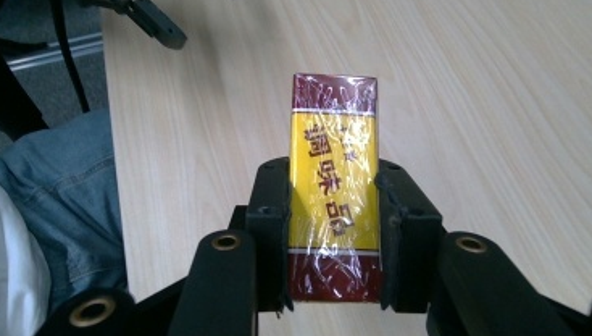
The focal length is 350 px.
Q1. Which has more distance from the camera: the packet at column 334, row 184 or the point at column 65, row 225?
Options: the packet at column 334, row 184 | the point at column 65, row 225
A1. the point at column 65, row 225

Q2. depth of the point at column 208, row 88 relative to the point at column 441, row 194, how much more
Options: 30mm | 18mm | 49mm
A2. 49mm

Q3. distance from the point at column 65, row 225 to the packet at column 334, row 184?
Options: 781mm | 379mm
A3. 379mm

Q4. What's nearer the camera in this picture, the point at column 78, row 109 or the point at column 4, row 201?
Options: the point at column 78, row 109 | the point at column 4, row 201
A4. the point at column 4, row 201

